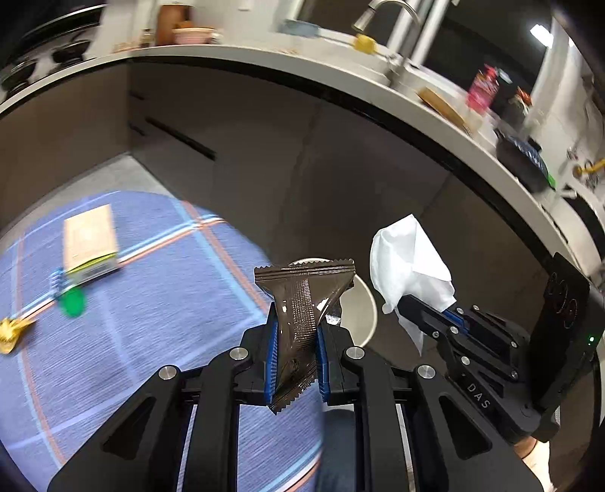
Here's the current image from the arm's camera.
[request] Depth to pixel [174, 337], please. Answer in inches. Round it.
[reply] I'd say 8in.
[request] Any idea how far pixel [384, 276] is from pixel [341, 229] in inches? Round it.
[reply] That's roughly 19in.
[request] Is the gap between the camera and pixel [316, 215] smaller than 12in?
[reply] No
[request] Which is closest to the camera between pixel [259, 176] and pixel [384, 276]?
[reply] Pixel [384, 276] is closest.
